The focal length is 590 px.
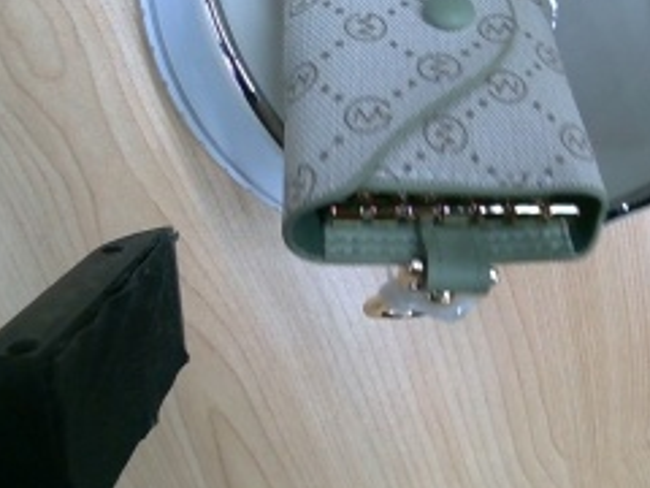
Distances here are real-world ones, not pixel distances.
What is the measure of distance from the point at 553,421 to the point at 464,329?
70 millimetres

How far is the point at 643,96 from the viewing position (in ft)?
0.422

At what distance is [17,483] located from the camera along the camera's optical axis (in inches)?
2.61

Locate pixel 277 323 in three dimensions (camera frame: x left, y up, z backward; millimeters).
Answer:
(16, -28, -212)

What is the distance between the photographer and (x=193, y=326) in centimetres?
20.4

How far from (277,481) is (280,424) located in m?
0.024

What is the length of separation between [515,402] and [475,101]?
182 millimetres

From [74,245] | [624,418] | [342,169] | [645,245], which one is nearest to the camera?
[342,169]

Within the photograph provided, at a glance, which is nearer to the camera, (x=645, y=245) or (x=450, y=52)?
(x=450, y=52)

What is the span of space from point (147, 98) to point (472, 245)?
0.394 ft

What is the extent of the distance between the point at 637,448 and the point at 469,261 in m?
0.235

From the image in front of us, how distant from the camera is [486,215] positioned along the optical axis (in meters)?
0.107

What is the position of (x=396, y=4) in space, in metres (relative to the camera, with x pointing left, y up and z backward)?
(-0.015, 0.049, -0.116)

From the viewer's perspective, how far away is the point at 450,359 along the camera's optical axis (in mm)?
236

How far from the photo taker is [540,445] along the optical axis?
10.29 inches

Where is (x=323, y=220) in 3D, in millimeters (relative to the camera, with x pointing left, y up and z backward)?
(0, 4, -107)

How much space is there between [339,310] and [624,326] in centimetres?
13.7

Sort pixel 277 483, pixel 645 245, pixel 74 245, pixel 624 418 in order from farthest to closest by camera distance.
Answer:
pixel 624 418, pixel 645 245, pixel 277 483, pixel 74 245

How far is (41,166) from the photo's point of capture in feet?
0.591

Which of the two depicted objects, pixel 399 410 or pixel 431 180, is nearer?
pixel 431 180

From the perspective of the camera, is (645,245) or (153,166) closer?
(153,166)

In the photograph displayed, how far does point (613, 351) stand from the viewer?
260 mm

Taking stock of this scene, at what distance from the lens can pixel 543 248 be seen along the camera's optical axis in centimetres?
10.8
